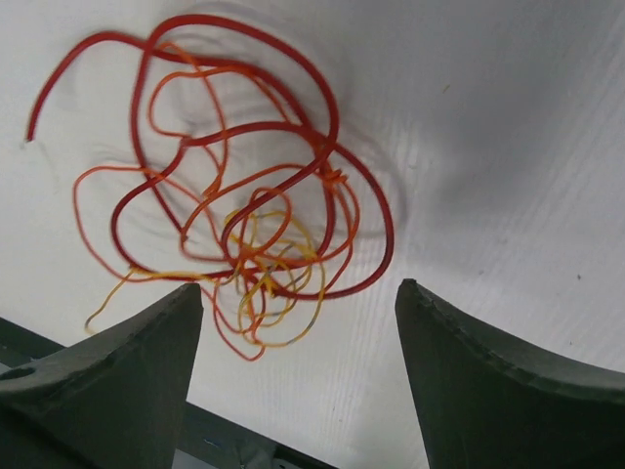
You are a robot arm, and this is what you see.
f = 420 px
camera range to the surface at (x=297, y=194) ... 0.181m
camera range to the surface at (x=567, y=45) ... 0.116m
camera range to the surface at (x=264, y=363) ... 0.279m
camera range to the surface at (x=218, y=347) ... 0.288m
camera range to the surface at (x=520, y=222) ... 0.152m
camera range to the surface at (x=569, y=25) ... 0.113m
